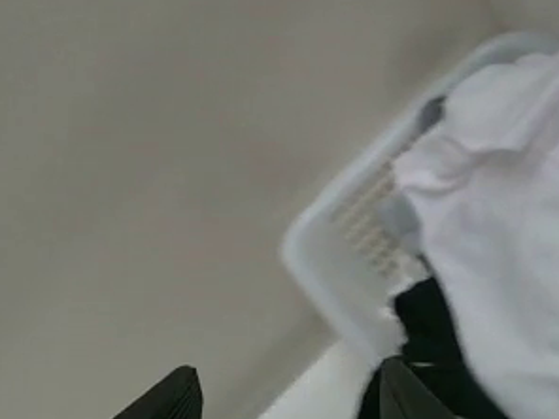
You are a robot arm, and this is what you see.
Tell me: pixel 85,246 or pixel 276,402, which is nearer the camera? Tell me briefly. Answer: Pixel 85,246, it seems.
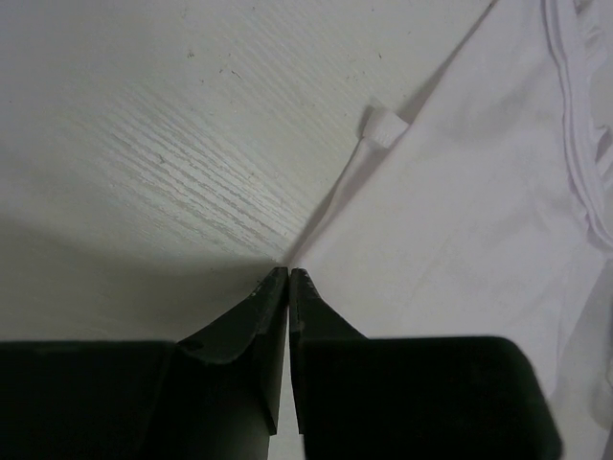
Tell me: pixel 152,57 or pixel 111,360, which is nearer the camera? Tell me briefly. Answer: Pixel 111,360, it seems.
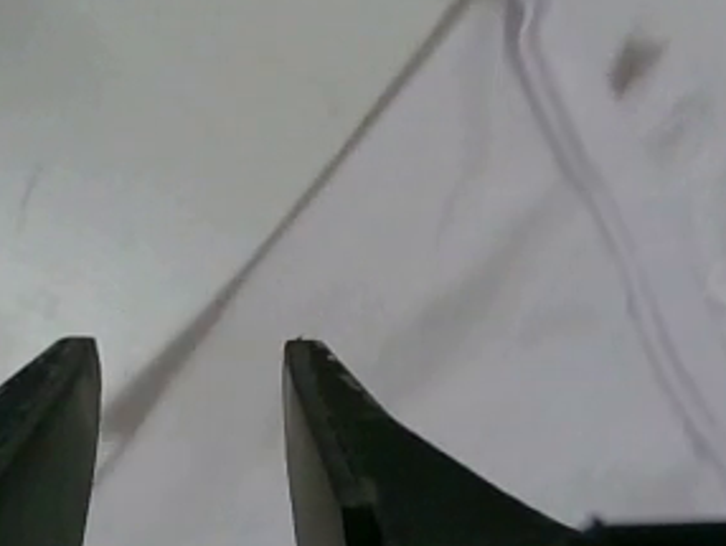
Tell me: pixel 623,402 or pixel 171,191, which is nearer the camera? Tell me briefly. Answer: Pixel 171,191, it seems.
